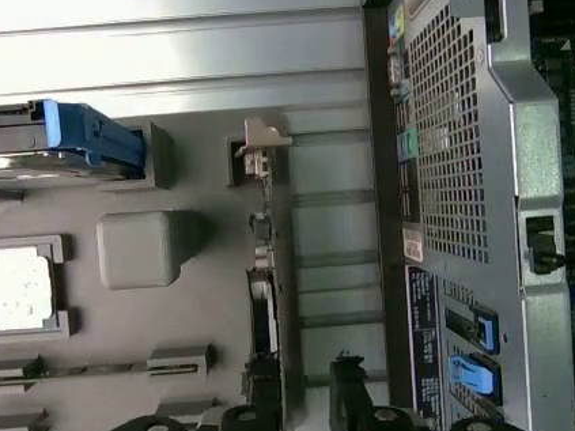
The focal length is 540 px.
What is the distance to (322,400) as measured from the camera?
1.156ft

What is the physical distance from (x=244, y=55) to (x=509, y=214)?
215 mm

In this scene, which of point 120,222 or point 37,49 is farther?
point 37,49

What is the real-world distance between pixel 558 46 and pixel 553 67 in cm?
1.6

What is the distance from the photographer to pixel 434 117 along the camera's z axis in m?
0.26

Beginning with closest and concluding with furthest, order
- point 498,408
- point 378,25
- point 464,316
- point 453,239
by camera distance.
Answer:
point 498,408, point 453,239, point 464,316, point 378,25

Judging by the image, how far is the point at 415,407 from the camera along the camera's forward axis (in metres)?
0.34

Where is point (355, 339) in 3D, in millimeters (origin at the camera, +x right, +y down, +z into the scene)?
(44, 81, 352)

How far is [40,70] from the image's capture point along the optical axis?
342 mm

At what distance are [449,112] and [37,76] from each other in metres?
0.26

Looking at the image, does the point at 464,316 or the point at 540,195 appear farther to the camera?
the point at 464,316

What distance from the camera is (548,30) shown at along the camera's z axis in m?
0.33

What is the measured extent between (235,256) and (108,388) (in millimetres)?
118

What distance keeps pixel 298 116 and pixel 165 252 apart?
0.17 metres

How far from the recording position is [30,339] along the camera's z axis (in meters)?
0.33

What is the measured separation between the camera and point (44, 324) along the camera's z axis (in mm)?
325

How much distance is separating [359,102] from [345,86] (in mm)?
14

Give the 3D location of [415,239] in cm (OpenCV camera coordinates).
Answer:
(7.4, 1.4, 31.1)

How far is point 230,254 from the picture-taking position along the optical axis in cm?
34.3

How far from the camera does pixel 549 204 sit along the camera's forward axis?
0.18m

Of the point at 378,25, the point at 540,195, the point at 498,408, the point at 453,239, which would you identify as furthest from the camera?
the point at 378,25

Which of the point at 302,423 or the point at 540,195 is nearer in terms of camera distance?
the point at 540,195

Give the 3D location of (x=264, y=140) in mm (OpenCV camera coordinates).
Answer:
(-10, -31, 223)
